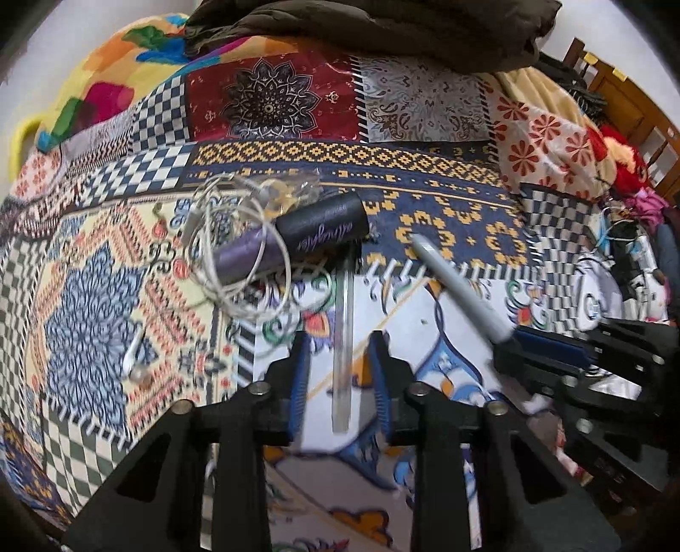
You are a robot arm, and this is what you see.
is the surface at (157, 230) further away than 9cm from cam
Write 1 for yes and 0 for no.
1
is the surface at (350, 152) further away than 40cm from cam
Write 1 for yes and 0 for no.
0
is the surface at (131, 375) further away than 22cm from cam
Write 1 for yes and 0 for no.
0
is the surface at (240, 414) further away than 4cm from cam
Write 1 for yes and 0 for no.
1
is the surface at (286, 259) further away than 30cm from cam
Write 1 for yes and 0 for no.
0
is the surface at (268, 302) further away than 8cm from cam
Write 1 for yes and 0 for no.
1
